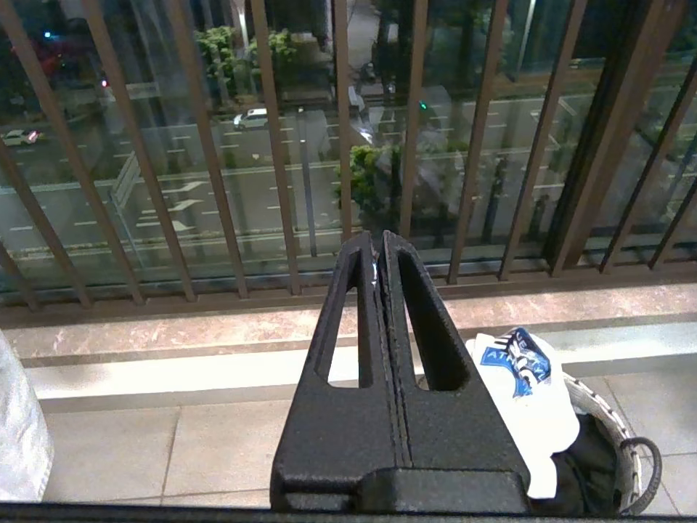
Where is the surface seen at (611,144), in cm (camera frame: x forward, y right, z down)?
(94.6, 51.6, -23.0)

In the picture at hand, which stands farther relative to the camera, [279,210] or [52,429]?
[52,429]

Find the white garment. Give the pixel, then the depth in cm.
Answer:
[526, 377], 87.3 cm

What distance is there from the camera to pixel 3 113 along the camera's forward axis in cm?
81.7

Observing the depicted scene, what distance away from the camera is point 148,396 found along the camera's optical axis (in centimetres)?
126.6

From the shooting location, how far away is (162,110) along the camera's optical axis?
2.727ft

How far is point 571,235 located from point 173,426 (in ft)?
3.696

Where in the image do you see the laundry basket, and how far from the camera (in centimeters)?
(624, 436), 86.1 centimeters

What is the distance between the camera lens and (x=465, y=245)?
114.3cm

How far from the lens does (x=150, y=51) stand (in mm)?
759

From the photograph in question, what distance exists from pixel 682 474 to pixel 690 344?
346mm

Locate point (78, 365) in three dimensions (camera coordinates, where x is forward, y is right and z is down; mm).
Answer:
(1177, -700, 266)

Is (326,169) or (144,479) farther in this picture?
(144,479)

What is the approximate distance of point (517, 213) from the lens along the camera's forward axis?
1060mm

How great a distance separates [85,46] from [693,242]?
1.399 m

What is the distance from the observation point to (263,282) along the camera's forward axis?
3.807ft

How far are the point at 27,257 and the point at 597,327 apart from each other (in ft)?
4.513

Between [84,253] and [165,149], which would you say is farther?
[84,253]

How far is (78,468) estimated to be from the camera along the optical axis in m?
1.186
